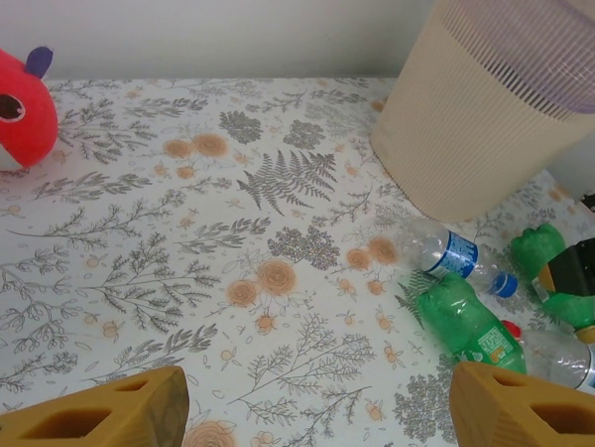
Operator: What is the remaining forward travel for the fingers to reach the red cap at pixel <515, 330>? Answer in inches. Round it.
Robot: 11 in
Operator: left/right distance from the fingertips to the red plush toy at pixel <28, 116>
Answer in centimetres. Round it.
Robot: left by 25 cm
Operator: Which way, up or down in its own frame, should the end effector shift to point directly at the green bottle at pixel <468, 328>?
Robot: down
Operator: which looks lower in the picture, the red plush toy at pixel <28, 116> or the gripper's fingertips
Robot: the gripper's fingertips
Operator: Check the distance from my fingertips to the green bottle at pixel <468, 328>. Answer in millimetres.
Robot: 347 mm
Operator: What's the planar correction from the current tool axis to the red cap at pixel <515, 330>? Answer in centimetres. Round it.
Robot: right by 22 cm, then down by 21 cm
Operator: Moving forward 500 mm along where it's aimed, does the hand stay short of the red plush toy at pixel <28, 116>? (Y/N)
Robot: N
